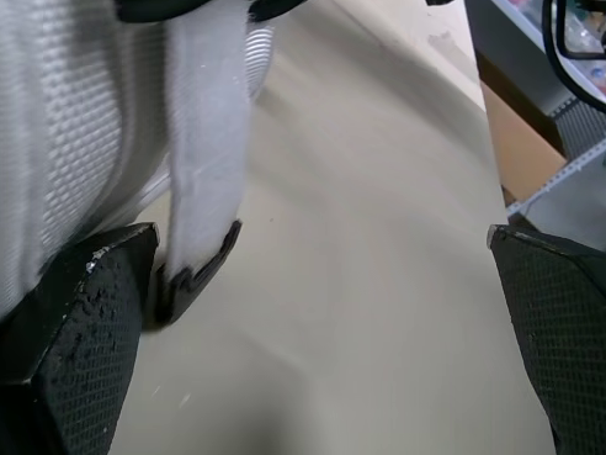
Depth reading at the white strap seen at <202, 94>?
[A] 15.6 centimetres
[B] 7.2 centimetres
B
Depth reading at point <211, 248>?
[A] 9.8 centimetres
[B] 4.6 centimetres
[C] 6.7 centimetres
A
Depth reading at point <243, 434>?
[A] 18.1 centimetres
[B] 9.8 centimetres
B
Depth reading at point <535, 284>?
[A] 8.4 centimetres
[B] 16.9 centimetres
A
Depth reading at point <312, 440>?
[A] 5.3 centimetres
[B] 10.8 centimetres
B
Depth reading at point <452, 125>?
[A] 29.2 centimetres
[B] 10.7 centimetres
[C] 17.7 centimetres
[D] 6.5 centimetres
A
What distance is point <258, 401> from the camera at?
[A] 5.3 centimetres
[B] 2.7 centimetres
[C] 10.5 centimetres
C
